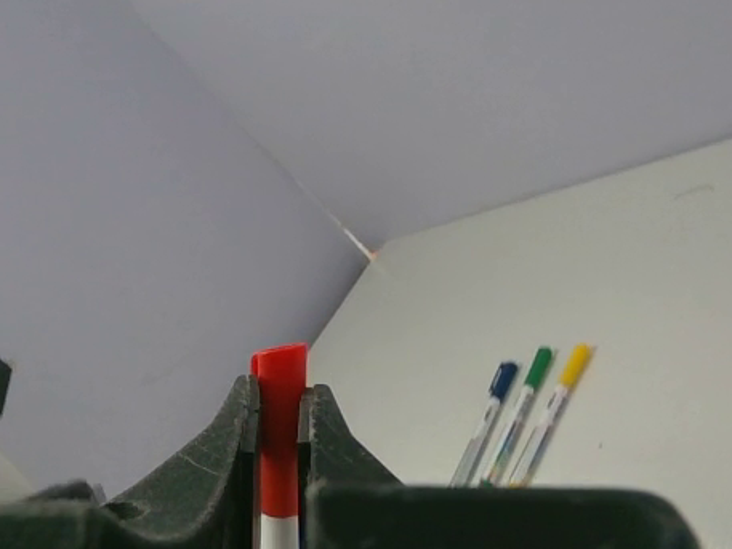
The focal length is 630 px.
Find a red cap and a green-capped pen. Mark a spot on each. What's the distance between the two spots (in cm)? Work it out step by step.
Red cap: pixel (281, 367), depth ≈ 14.4 cm
Green-capped pen: pixel (545, 356), depth ≈ 54.1 cm
Gap across the image ≈ 20.6 cm
Depth gap = 54.1 - 14.4 = 39.7 cm
Distance = √(gap across the image² + depth gap²) = √(20.6² + 39.7²) = 44.7 cm
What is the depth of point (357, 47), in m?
0.722
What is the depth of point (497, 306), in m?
0.654
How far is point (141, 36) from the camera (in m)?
0.883
